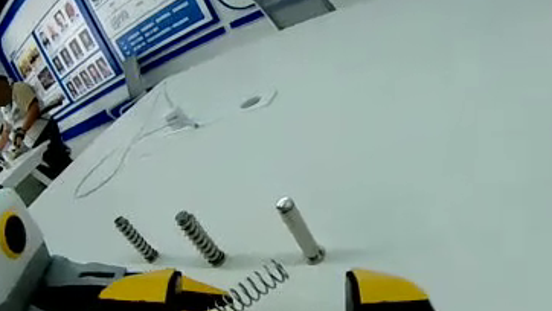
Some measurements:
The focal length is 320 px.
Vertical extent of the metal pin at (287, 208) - 58 mm
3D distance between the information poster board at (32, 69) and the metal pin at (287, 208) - 4551 mm
